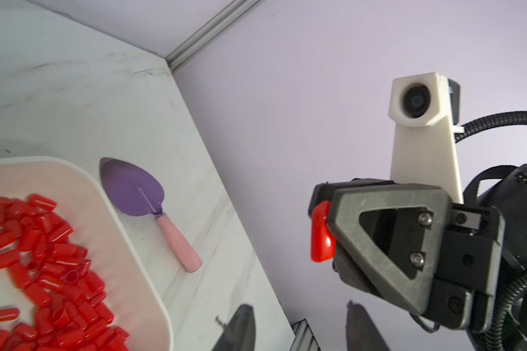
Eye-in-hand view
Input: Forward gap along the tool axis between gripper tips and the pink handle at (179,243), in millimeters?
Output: Estimated 276 millimeters.
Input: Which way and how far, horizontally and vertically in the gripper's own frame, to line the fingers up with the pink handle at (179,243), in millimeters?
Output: The gripper should go 197 millimeters left and 219 millimeters down.
